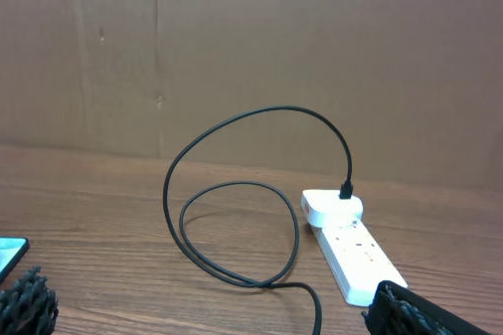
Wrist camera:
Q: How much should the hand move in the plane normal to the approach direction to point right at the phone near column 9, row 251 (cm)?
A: left: 23.5 centimetres and down: 15.4 centimetres
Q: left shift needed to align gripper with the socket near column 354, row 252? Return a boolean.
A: false
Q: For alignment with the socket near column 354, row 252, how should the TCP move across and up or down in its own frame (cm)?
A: right: 15.4 centimetres and down: 15.8 centimetres
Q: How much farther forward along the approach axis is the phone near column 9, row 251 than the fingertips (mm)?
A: around 220 millimetres
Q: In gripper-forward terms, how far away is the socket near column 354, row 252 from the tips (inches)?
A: around 8.9 inches
